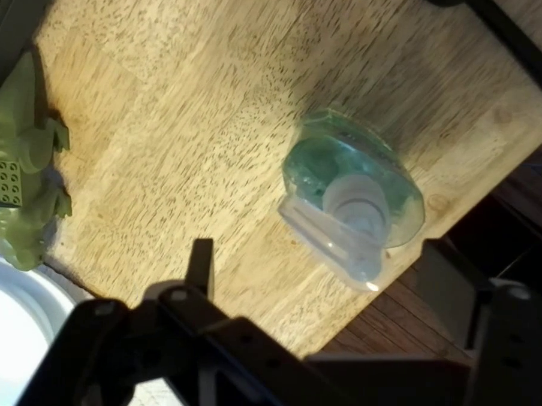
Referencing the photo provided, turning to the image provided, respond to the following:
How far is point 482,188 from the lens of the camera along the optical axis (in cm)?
30.9

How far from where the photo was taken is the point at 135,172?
0.328 meters

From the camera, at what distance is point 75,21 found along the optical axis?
295 millimetres

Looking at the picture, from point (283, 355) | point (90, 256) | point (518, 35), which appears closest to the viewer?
point (283, 355)

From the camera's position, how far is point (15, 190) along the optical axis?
28.8 cm

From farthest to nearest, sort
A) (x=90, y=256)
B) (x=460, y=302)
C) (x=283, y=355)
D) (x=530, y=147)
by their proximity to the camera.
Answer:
(x=90, y=256), (x=530, y=147), (x=460, y=302), (x=283, y=355)

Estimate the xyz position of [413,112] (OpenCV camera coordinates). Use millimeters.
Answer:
(93, -59, 296)

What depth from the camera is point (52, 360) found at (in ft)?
0.292

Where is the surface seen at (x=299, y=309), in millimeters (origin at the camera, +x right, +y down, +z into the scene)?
(22, 85, 353)

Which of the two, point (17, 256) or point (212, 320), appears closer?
point (212, 320)

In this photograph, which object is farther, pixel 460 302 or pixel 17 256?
pixel 17 256

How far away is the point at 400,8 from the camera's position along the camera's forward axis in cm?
27.7

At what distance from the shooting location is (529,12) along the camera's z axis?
0.272 m

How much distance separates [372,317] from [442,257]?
1.298 m

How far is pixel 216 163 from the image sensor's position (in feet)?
1.048

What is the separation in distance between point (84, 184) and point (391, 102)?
0.234 metres

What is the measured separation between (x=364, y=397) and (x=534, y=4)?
0.905 feet

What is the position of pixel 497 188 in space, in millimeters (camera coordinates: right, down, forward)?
(573, -36, 1170)

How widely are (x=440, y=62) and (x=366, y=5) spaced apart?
0.059 meters

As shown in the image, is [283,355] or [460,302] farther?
[460,302]

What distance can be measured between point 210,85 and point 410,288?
1169mm

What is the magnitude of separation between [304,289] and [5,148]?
236 millimetres

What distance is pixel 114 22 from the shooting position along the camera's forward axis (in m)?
0.293
